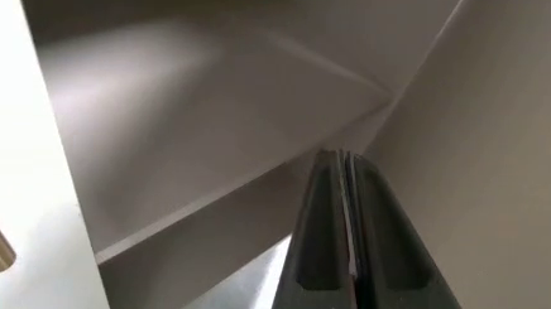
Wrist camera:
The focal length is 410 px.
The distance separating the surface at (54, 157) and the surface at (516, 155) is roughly 43.1 cm.
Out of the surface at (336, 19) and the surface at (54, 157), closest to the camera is the surface at (54, 157).
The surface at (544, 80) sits 38.3 cm from the camera.
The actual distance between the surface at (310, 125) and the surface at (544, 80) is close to 23.8 cm.
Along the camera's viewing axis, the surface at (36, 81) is 16.3 cm out.
